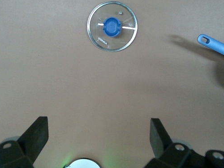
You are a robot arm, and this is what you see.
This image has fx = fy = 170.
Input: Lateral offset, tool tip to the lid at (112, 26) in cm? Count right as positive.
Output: +1.7
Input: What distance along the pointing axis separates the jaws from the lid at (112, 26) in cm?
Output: 39.7
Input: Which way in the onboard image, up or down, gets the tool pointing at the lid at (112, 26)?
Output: up
